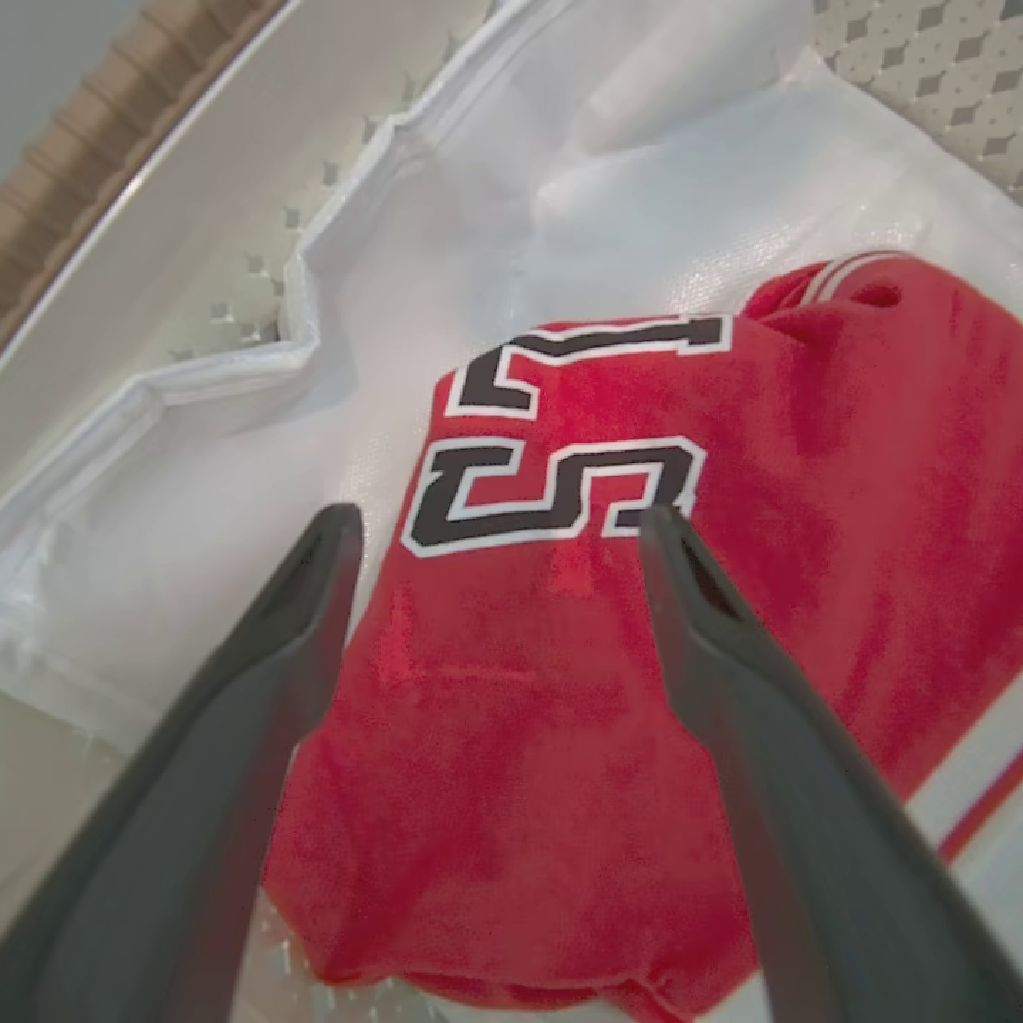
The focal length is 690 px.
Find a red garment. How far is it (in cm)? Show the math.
Pixel: (919, 499)
Edge pixels: (310, 961), (981, 295)
Size in pixels = √((981 − 310)² + (961 − 295)²) = 945 px
True size ≈ 20.2 cm
Depth = focal length × true size / size in pixels = 690 × 20.2 / 945 = 14.7 cm
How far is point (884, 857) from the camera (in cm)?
5.6
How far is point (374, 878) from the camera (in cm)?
14.2
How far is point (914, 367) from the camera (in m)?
0.138
